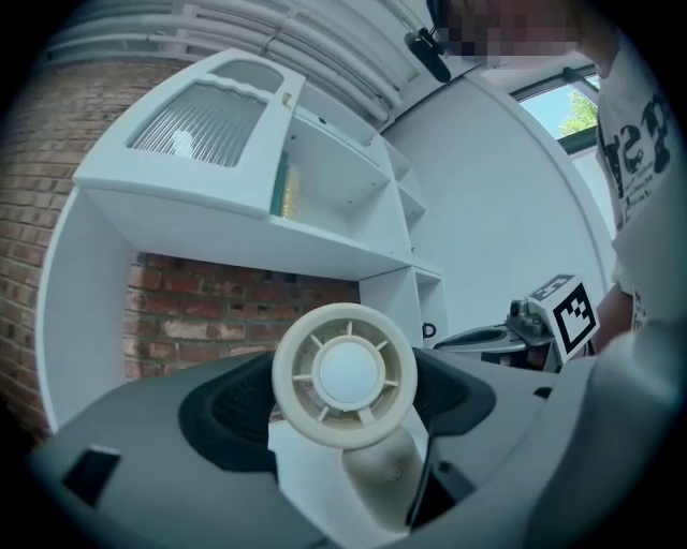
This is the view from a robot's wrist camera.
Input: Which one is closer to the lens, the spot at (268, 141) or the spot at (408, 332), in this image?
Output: The spot at (268, 141) is closest.
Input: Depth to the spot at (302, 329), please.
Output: Close to 0.069 meters.
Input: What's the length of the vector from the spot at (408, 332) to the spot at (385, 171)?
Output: Close to 0.584 meters.
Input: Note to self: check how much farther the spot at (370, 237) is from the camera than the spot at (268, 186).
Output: Roughly 0.397 meters farther from the camera.
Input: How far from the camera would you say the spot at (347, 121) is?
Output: 0.564 meters, roughly.
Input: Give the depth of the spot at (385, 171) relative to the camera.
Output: Depth: 0.556 meters.
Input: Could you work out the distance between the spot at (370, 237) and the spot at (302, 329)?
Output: It's about 0.574 meters.
